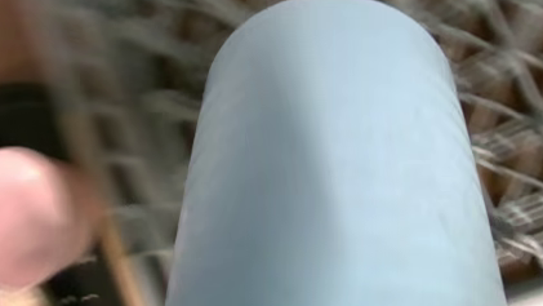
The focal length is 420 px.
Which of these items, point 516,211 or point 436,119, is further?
point 516,211

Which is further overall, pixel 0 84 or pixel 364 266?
pixel 0 84

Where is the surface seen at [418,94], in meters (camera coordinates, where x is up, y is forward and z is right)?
(0.012, 0.083, 0.030)

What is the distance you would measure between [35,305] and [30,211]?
0.319ft

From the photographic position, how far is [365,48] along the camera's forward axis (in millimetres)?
85

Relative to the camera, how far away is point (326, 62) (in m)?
0.08

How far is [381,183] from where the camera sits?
0.225ft

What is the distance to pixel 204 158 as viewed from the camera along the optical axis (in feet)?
0.29

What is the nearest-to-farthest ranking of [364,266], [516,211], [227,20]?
[364,266]
[516,211]
[227,20]

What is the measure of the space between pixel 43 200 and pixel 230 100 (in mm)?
354

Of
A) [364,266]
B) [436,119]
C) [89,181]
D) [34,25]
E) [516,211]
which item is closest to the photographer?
[364,266]

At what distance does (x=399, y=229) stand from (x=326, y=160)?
0.02 meters

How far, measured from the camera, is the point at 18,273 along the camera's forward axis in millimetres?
379

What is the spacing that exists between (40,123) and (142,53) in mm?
141

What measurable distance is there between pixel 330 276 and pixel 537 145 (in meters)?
0.26

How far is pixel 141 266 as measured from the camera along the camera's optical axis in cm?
26.8

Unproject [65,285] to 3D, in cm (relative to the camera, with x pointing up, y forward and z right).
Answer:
(-12.7, 41.4, -19.3)

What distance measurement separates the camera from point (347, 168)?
0.228 ft

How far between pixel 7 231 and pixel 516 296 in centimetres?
42.3

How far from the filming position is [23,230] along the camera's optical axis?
393 millimetres

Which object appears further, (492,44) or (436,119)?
(492,44)

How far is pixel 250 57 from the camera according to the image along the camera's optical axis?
0.09 m

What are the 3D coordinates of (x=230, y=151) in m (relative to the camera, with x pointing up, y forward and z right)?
(0.000, 0.081, -0.007)
